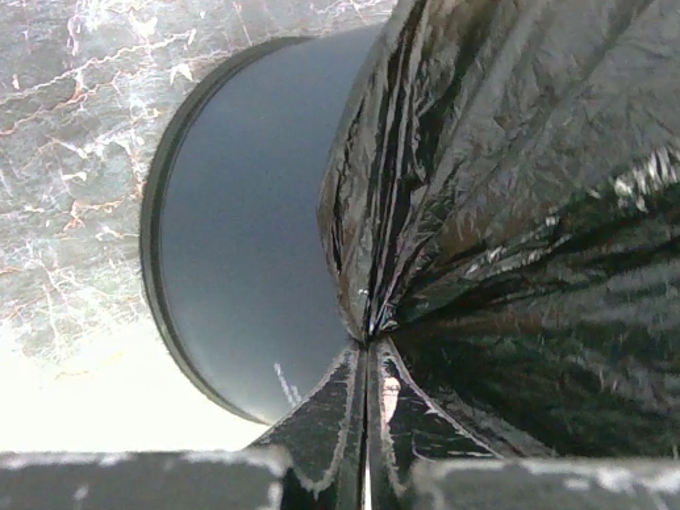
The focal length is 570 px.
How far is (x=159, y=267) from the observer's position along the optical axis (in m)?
0.266

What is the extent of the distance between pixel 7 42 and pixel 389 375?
0.217m

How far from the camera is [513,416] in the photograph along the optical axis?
111mm

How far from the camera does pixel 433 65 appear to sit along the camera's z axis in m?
0.122

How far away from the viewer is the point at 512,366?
110 mm

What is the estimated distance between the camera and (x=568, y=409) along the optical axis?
0.104 m

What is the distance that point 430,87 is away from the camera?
122mm

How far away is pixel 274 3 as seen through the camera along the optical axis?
1.035 feet

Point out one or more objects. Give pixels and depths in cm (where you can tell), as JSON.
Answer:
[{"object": "trash bag", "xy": [624, 222], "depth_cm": 9.8}, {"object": "trash bin", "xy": [236, 249]}]

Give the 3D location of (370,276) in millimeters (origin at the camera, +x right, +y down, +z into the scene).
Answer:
(7, 5, 124)

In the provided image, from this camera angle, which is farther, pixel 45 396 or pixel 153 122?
pixel 153 122

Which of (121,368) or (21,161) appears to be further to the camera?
(121,368)

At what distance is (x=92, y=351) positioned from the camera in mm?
266

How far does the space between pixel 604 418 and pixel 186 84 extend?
0.822ft

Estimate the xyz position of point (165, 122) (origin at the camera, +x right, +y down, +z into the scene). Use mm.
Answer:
(-84, -63, 281)

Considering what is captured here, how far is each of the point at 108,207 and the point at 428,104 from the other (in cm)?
19.1

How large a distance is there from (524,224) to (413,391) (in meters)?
0.037

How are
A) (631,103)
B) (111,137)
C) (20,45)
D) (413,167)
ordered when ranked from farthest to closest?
(111,137) → (20,45) → (413,167) → (631,103)
